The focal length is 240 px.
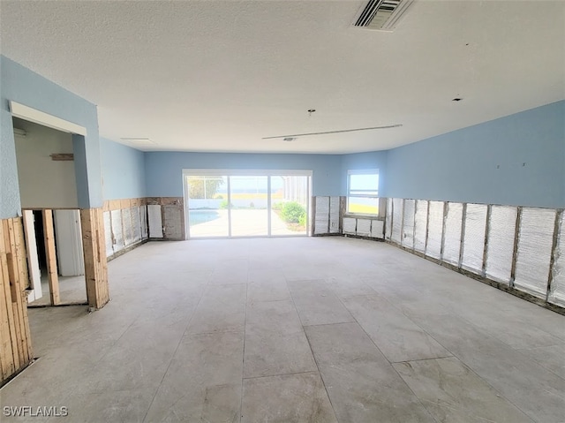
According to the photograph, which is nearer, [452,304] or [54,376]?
[54,376]

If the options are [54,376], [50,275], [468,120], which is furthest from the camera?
[468,120]

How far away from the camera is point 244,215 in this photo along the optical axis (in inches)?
305

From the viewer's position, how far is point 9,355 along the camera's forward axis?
200cm

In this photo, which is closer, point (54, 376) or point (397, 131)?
point (54, 376)

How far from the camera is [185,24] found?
1585 mm

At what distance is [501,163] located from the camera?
375 centimetres

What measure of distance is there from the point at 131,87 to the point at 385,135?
4.52 metres

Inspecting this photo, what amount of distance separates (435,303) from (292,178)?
5441 mm

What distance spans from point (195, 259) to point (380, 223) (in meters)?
5.27

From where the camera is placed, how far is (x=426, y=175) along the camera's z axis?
17.7ft

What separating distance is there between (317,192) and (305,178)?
1.92 feet

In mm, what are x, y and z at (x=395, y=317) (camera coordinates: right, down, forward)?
(1416, 1322, 2939)

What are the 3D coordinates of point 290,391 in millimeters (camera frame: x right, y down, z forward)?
(67, 1429, 1868)

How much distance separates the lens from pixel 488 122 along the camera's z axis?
12.9 ft

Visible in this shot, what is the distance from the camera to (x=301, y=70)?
2205mm

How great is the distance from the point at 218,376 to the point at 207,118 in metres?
3.40

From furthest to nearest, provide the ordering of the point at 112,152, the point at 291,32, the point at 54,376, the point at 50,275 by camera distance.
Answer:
1. the point at 112,152
2. the point at 50,275
3. the point at 54,376
4. the point at 291,32

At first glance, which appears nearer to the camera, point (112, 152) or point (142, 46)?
point (142, 46)

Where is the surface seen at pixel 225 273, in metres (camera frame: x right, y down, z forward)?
(-1.09, 1.18, 4.51)

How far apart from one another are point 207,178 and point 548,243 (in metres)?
7.45

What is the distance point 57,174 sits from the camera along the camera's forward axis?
298 cm

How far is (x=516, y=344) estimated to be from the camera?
7.97 ft
